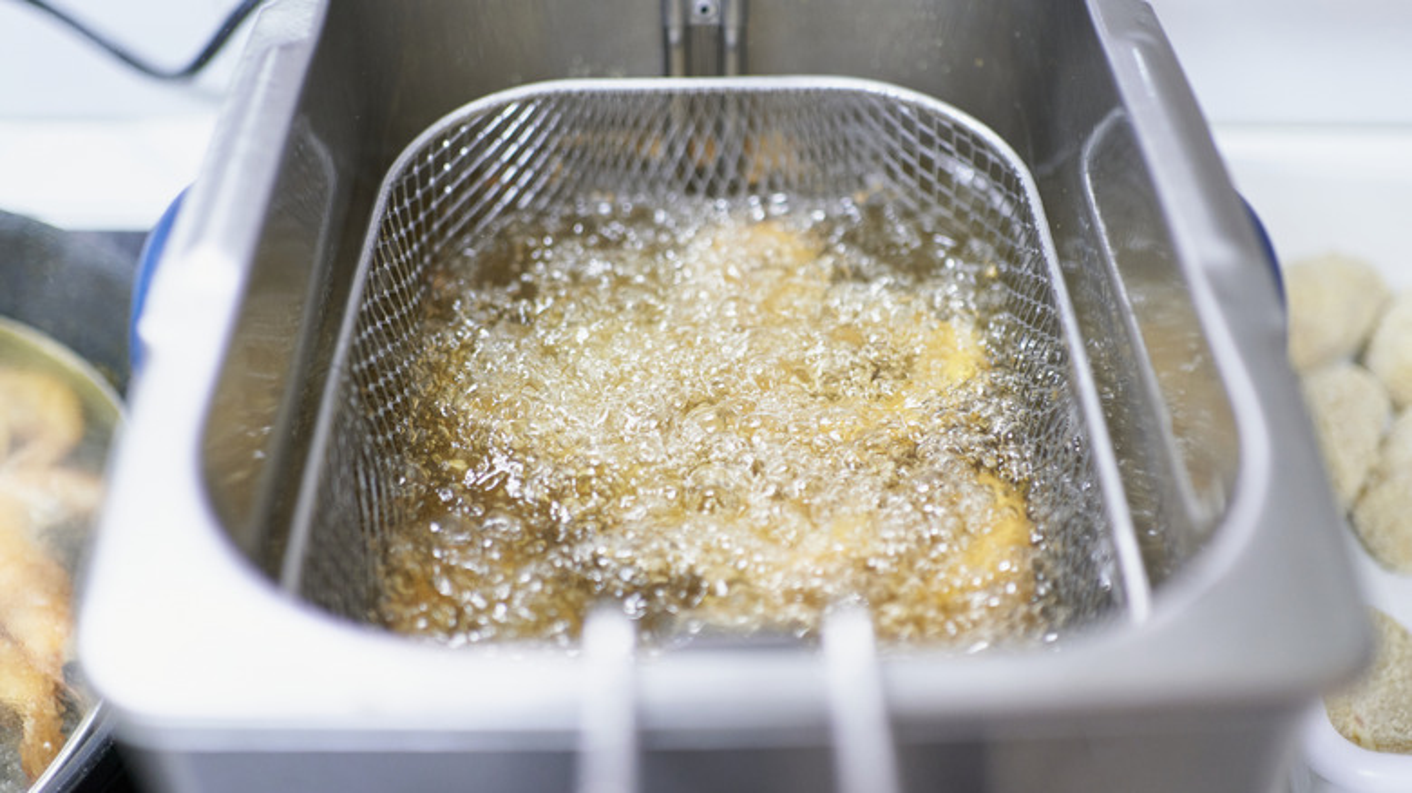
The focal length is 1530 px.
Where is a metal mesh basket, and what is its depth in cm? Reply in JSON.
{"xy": [710, 165], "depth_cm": 40.3}
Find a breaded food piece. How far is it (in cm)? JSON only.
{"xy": [1347, 422], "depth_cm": 46.2}
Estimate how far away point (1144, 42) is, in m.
0.336
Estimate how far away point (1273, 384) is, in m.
0.278
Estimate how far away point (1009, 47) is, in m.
0.385
